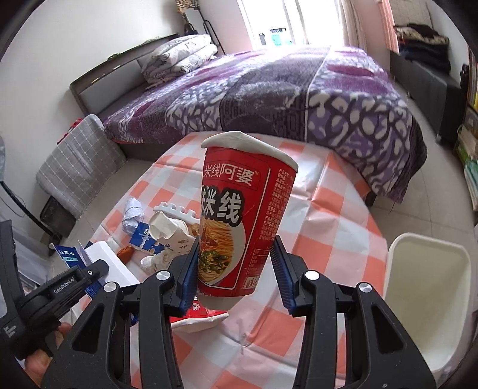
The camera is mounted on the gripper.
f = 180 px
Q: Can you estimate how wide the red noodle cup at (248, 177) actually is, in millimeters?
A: About 43 mm
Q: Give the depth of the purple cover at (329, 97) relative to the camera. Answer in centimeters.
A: About 35.2 cm
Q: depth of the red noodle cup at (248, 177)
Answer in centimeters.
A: About 8.5 cm
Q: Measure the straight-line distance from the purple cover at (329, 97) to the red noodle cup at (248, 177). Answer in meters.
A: About 0.404 m
